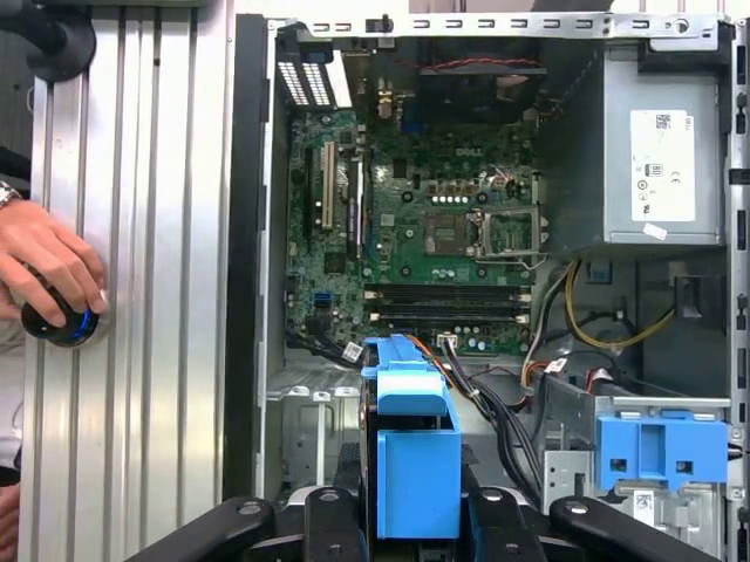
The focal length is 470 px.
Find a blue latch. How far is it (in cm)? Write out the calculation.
Position in the image: (673, 447)
Endpoints: (597, 451), (727, 451)
Size in pixels = 727 − 597 = 130 px
Physical size ≈ 8.3 cm
Depth = focal length × physical size ÷ size in pixels = 470 × 8.3 ÷ 130 = 30.0 cm
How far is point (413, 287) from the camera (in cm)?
45.8
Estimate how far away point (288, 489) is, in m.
0.47
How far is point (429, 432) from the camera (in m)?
0.11
